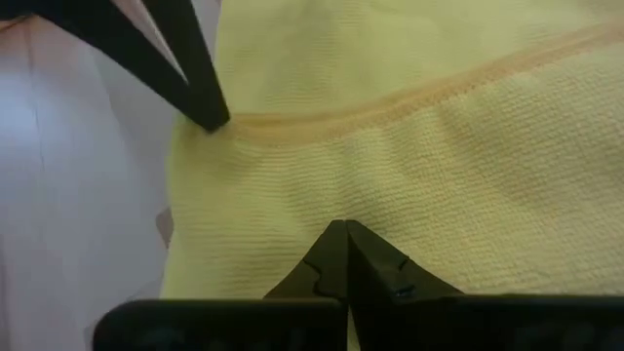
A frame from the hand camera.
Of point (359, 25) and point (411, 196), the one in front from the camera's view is point (411, 196).
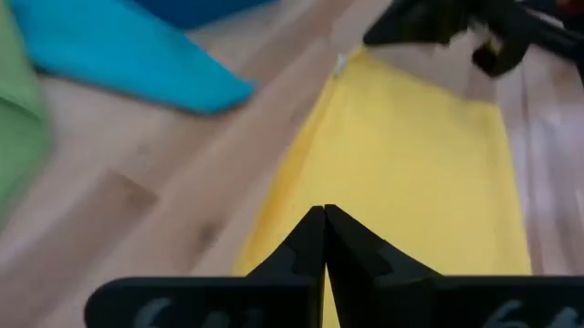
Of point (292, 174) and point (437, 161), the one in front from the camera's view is point (292, 174).
